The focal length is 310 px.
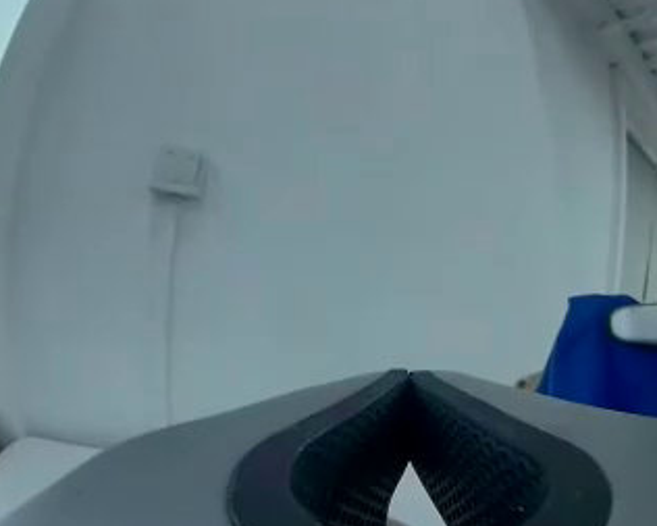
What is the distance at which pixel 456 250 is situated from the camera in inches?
31.04

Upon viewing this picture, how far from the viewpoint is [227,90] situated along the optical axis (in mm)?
529

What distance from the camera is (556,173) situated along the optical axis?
94.7 centimetres

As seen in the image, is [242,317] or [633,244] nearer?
[242,317]

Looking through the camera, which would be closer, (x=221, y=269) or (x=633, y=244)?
(x=221, y=269)

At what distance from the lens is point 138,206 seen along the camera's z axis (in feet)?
1.678

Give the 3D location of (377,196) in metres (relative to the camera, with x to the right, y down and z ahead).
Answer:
(0.105, -0.146, 0.675)

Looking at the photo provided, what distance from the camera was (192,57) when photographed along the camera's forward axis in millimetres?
492

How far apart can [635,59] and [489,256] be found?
1.754 m

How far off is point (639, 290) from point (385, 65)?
311.8 centimetres

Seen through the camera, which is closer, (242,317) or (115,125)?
(115,125)

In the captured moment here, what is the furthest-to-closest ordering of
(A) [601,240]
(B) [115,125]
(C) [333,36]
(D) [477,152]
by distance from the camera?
(A) [601,240], (D) [477,152], (C) [333,36], (B) [115,125]

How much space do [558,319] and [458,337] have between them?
614 millimetres

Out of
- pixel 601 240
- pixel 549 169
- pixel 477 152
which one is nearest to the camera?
pixel 477 152

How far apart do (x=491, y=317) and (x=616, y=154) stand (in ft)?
4.392

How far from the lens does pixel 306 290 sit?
0.650 m

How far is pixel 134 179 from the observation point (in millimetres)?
500

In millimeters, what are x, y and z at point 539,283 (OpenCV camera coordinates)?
(753, 97, 977)

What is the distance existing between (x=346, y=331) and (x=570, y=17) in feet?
5.549

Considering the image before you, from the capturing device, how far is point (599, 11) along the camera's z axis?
82.9cm

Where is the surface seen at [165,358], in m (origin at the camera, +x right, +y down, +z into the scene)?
(-0.299, 0.177, 0.564)

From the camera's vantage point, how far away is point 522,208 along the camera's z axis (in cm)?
88.4

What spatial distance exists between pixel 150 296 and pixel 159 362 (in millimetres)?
122
